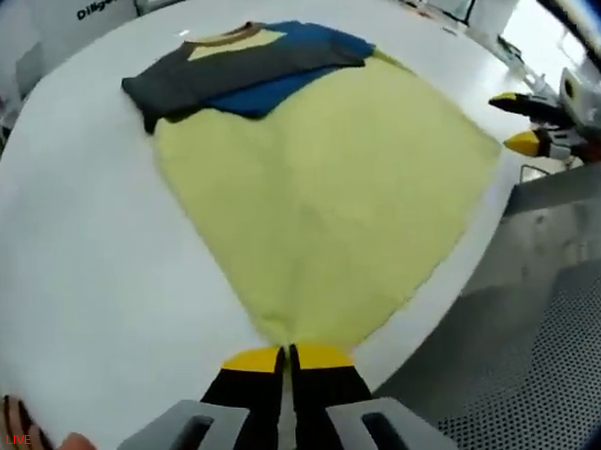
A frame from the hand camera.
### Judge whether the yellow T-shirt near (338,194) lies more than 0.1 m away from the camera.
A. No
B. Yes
B

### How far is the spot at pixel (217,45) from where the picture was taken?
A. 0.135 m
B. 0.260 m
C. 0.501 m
B

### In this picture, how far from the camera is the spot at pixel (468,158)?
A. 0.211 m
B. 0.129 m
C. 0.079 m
A

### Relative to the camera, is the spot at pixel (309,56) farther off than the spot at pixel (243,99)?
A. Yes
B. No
A

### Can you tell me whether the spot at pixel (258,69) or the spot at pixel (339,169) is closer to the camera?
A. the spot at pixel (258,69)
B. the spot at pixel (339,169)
B

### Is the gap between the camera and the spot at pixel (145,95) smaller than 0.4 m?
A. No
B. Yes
B

